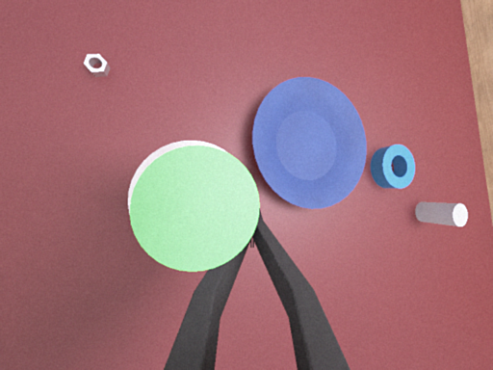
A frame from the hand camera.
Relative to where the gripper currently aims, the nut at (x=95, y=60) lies 147 millimeters to the left and 109 millimeters up.
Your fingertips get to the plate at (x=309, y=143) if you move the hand 77 millimeters to the right, 22 millimeters up and 126 millimeters forward.
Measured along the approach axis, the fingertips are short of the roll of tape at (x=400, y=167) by 148 millimeters.
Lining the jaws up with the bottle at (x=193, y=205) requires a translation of 16 millimeters to the left and 63 millimeters up.
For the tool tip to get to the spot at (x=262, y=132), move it 14 millimeters to the right, 41 millimeters up and 101 millimeters forward.
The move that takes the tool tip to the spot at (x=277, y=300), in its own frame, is 34 millimeters to the right, 142 millimeters down and 22 millimeters forward.
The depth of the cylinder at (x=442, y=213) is 270 millimeters.
